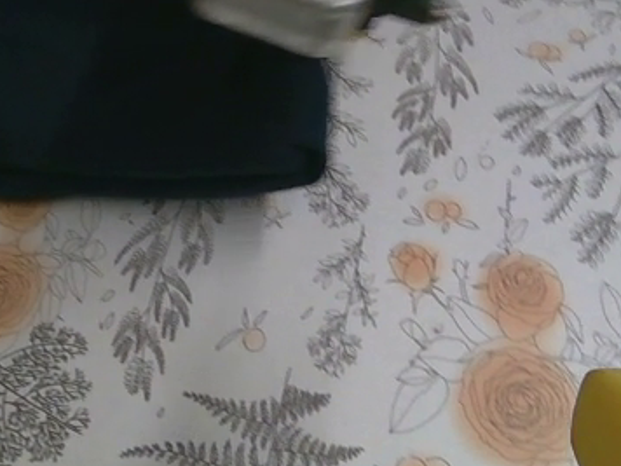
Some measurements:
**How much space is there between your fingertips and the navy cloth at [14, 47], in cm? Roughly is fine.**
Around 25 cm

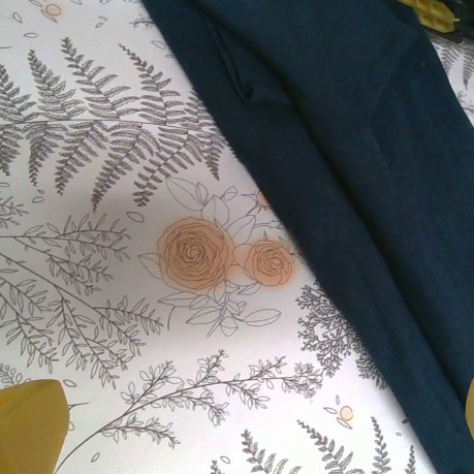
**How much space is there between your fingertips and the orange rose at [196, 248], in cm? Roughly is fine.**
Around 13 cm

